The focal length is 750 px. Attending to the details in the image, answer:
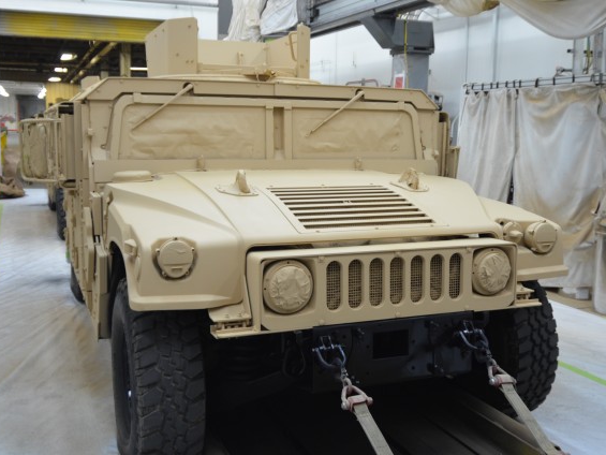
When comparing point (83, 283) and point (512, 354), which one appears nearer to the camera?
point (512, 354)

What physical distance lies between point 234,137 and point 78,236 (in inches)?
65.7

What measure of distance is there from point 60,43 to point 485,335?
2064cm

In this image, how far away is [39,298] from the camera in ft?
23.3

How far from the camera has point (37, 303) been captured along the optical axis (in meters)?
6.93

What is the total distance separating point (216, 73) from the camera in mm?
5682

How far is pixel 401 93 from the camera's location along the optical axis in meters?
5.15

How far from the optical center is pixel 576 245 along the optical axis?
24.9ft

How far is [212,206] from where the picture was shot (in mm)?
3544

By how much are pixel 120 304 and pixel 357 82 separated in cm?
1059

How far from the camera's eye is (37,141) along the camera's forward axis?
553 centimetres

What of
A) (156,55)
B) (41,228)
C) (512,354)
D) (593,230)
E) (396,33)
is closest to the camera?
(512,354)

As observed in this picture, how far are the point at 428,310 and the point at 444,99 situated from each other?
849 centimetres

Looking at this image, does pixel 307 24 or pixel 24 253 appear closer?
pixel 24 253

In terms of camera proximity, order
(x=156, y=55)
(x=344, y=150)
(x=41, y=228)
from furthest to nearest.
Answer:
1. (x=41, y=228)
2. (x=156, y=55)
3. (x=344, y=150)

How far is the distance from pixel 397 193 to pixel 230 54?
2.78m

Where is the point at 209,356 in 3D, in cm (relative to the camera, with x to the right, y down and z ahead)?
(-45, 62, 357)

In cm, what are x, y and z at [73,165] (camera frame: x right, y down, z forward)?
(-151, -40, 491)

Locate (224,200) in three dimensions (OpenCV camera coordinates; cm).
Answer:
(-38, -13, 362)

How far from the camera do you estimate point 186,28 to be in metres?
5.53

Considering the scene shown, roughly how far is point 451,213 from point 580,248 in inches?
170

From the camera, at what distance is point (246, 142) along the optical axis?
4.72m

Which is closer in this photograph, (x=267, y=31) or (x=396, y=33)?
(x=396, y=33)
